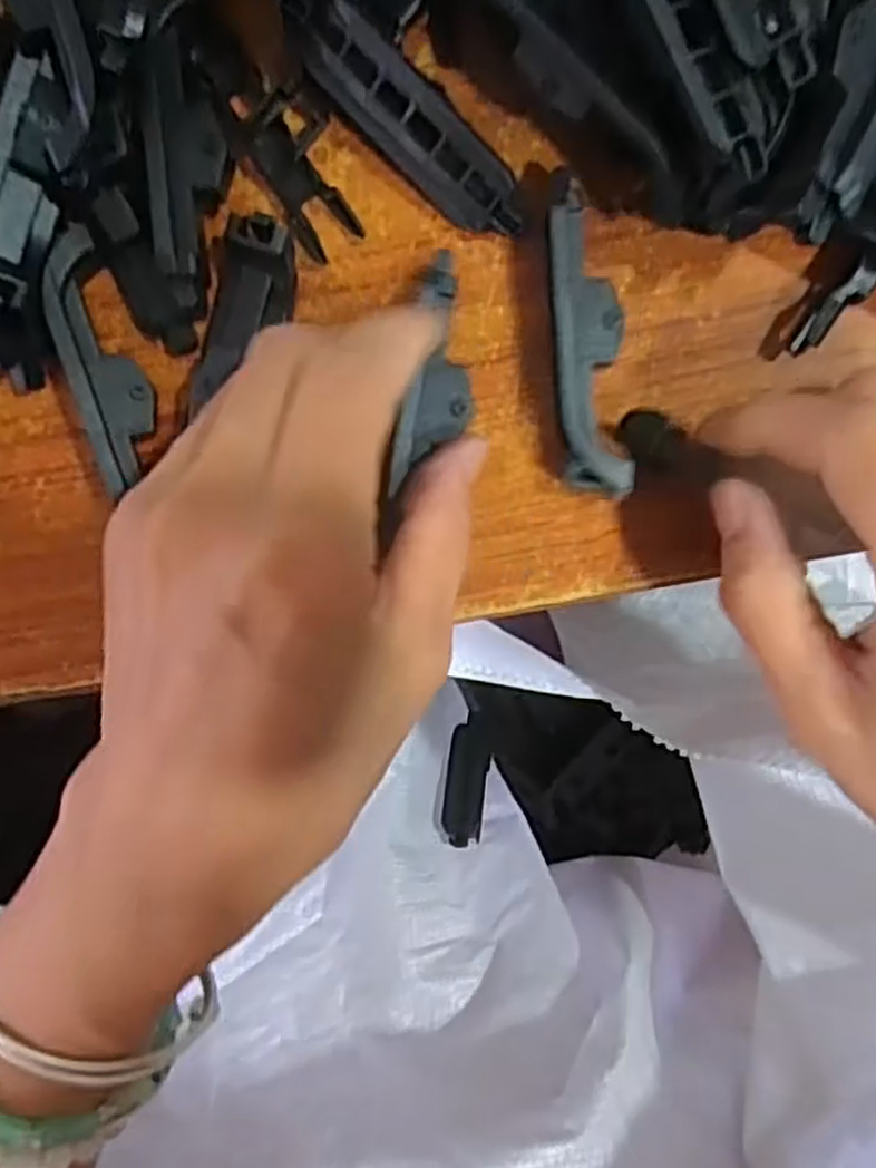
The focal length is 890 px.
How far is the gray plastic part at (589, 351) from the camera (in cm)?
21.4
